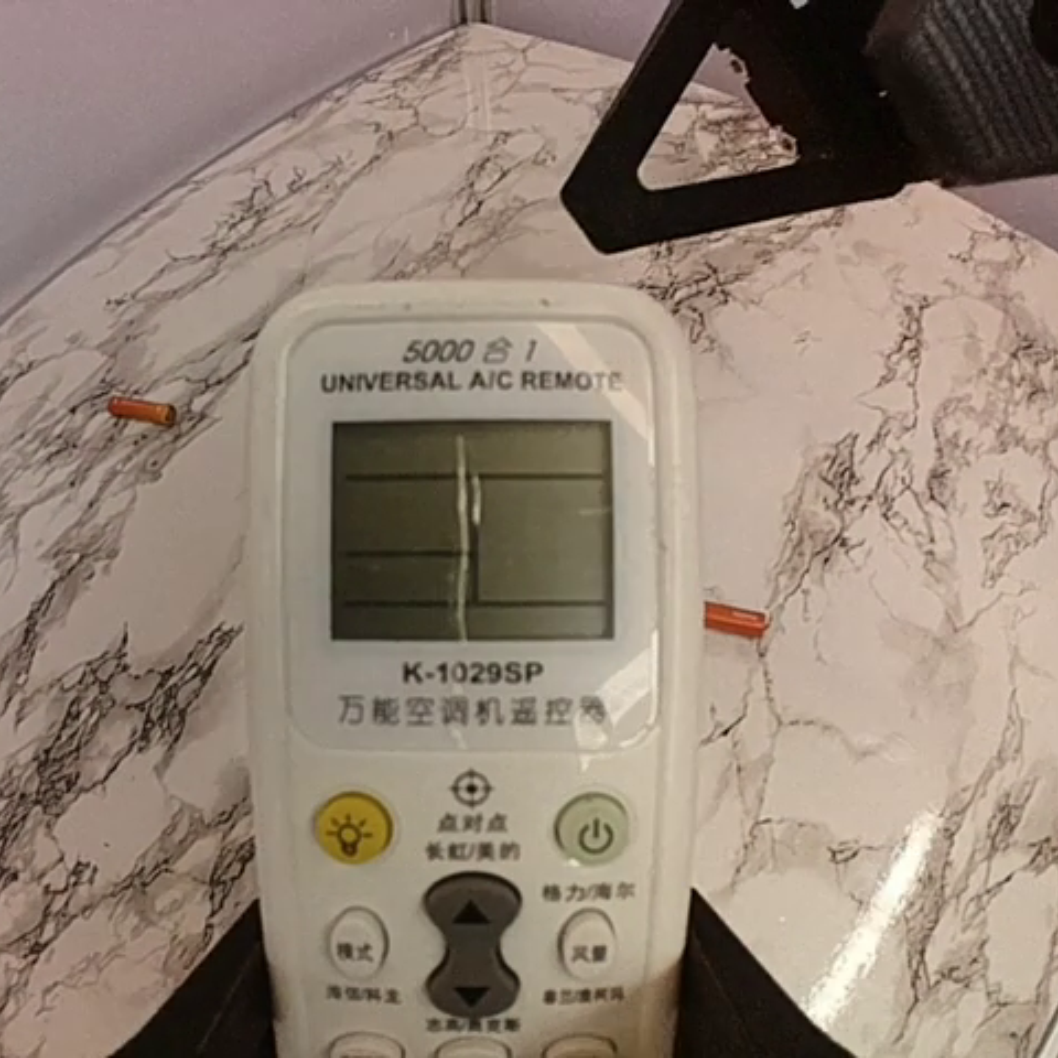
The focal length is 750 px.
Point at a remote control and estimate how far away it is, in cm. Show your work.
Pixel: (474, 633)
Edge pixels: (250, 670), (697, 670)
Span in pixels = 697 - 250 = 447 px
True span ≈ 4.6 cm
Depth = focal length × true span / span in pixels = 750 × 4.6 / 447 = 7.7 cm
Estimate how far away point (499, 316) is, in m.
0.075
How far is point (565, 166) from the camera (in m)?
0.462
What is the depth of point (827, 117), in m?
0.125
